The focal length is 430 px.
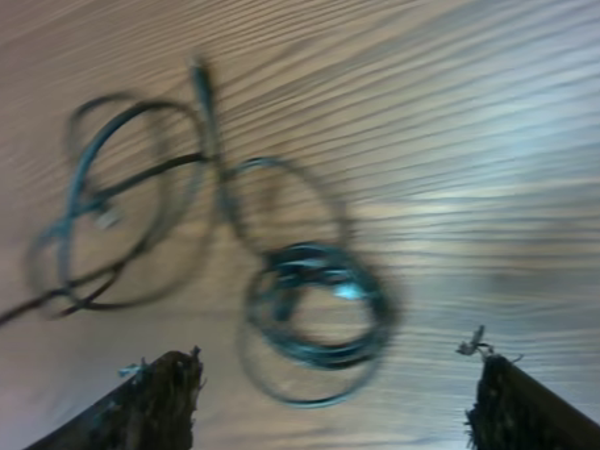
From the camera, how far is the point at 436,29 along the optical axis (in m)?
0.257

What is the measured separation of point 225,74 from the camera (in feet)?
1.108

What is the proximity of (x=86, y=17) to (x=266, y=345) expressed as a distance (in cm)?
34.0

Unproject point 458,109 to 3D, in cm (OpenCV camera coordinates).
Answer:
(9.8, -7.1, 25.4)

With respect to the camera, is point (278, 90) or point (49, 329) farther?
point (49, 329)

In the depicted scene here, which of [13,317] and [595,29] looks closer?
[595,29]

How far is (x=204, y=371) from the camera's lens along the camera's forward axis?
0.376 metres

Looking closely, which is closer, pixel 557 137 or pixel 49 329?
pixel 557 137

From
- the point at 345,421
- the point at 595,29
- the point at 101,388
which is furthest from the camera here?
the point at 101,388

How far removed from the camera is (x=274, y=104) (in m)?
0.319

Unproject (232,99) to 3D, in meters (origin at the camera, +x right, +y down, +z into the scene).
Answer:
(-0.052, -0.098, 0.337)

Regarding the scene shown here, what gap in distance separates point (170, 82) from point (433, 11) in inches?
8.67

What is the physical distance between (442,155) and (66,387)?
0.448 metres

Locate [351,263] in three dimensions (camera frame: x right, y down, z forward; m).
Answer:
(0.037, 0.027, 0.299)

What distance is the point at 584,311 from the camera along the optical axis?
0.230 m

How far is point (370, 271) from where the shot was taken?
29.3 cm

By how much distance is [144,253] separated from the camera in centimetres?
39.8

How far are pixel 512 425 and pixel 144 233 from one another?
0.367 meters

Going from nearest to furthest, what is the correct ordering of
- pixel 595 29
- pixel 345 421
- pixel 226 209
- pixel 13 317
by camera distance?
pixel 595 29 < pixel 345 421 < pixel 226 209 < pixel 13 317

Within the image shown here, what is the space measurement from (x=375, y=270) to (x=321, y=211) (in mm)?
57

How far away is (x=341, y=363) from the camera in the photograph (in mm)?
310

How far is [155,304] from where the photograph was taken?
397 mm

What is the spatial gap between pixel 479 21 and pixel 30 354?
54.2 centimetres
